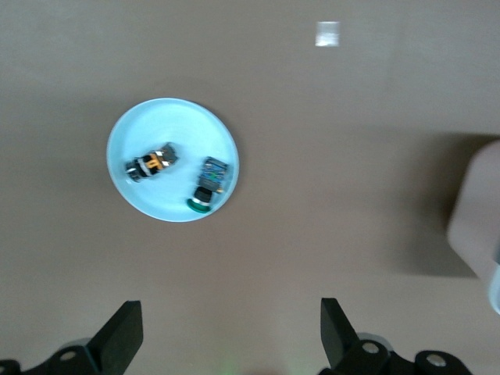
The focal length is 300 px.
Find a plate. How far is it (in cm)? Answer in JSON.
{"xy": [198, 136], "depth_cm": 43.8}
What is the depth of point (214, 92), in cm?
41.8
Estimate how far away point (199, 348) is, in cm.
59.5
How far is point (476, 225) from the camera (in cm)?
41.9
